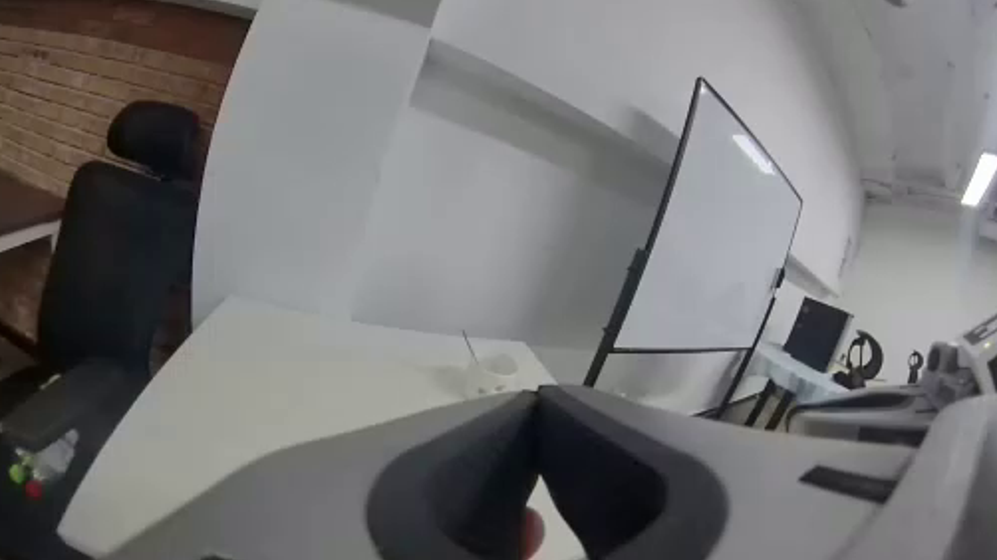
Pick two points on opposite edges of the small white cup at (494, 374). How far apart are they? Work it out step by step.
Actual size ≈ 10.2 cm
Opposite edges: (464, 380), (517, 370)
Size in pixels = √((517 − 464)² + (380 − 370)²) = 54 px
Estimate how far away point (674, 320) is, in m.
0.900
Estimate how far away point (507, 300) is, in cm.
99.4
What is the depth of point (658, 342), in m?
0.892
